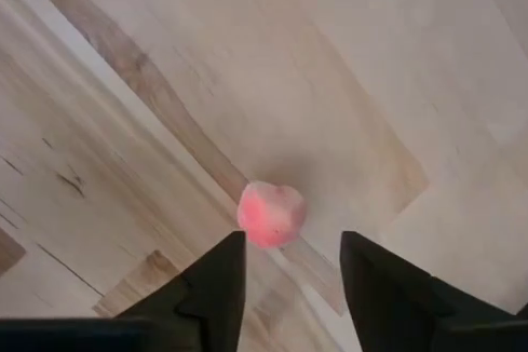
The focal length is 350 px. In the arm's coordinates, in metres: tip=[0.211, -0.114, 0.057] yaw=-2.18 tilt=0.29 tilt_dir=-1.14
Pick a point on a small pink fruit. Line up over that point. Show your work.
Small pink fruit: pixel (271, 211)
Where the gripper would land: (276, 222)
Error right in the picture ≈ -0.002 m
Error up in the picture ≈ 0.005 m
Picture right, in the arm's axes = (cos(yaw), sin(yaw)) = (cos(-2.18), sin(-2.18)) = (-0.572, -0.820)
Picture up, in the arm's axes = (-sin(yaw), cos(yaw)) = (0.820, -0.572)
Move = error right * picture right + error up * picture up = -0.002 * (-0.572, -0.820) + 0.005 * (0.820, -0.572) = (0.005, -0.001) m
Goal = tip + move = (0.211, -0.114) + (0.005, -0.001) = (0.216, -0.115) m
Length of the move = sqrt(0.005^2 + (-0.001)^2) = 0.005 m
Lined up to begin with (within 0.02 m)? 0.005 < 0.02, so yes
